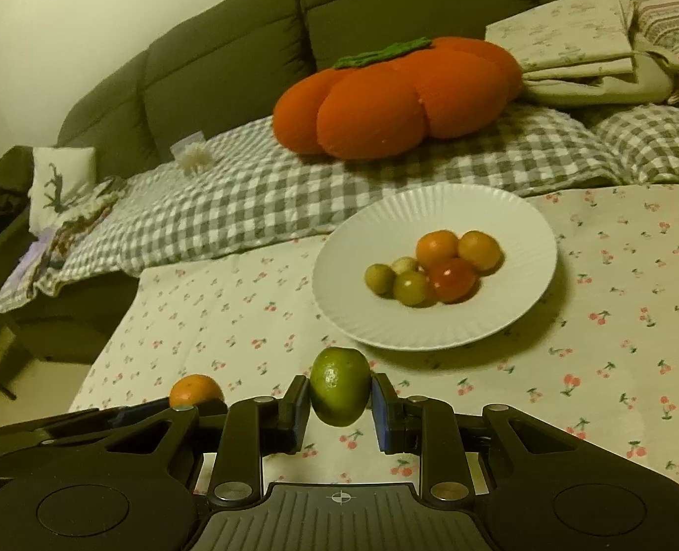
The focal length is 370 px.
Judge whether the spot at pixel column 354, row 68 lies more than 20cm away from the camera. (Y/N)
Y
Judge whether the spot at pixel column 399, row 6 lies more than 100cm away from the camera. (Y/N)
N
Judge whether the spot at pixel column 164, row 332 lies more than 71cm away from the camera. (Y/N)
N
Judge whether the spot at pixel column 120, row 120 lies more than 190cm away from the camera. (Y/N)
N
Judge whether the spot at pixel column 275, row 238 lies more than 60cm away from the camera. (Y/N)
N
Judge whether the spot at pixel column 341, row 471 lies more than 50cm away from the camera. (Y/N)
N
